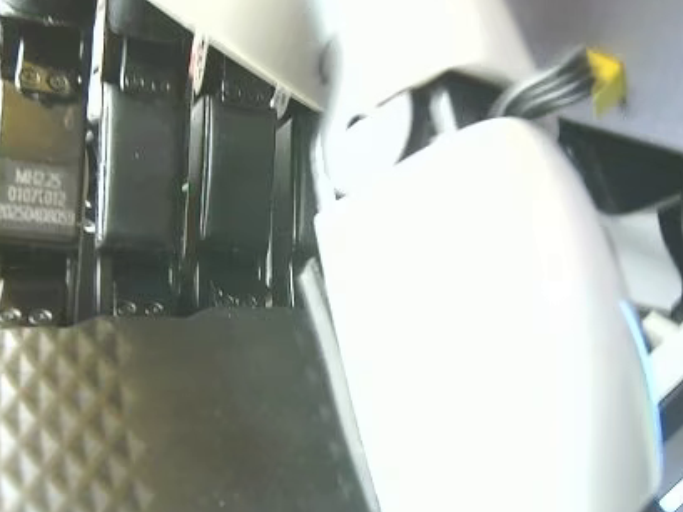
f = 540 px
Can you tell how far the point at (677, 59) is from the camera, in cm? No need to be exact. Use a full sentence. The point at (677, 59) sits 34 cm from the camera.
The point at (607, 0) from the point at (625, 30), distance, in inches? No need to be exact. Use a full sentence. Measured in 3D, the distance from the point at (607, 0) to the point at (625, 30) is 1 in.
